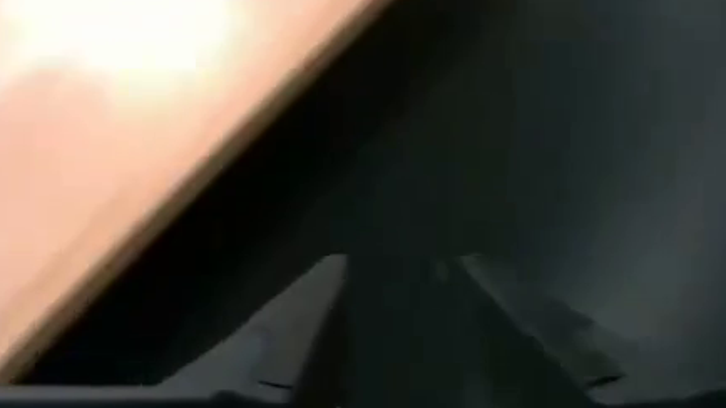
[request] How far into the scene is the point at (370, 266), counting from the camera?
A. 0.395 m
B. 0.218 m
C. 0.718 m
D. 0.120 m
[reply] B
[request] What's the z-distance of the point at (639, 171) from the camera?
A. 0.219 m
B. 0.118 m
[reply] A
[request] Quick one: depth of the point at (393, 311)?
A. 0.593 m
B. 0.123 m
C. 0.208 m
D. 0.351 m
[reply] C
[request] Between the point at (2, 112) and the point at (444, 211), what's the distance?
A. 0.372 m
B. 0.187 m
[reply] B
[request] How far would I have to move to get from the point at (393, 311) to the point at (425, 116) in a straight line?
A. 0.091 m
B. 0.283 m
C. 0.160 m
[reply] A
[request] What distance separates the point at (2, 112) from the camera?
A. 0.220 m
B. 0.022 m
C. 0.102 m
D. 0.047 m
[reply] A
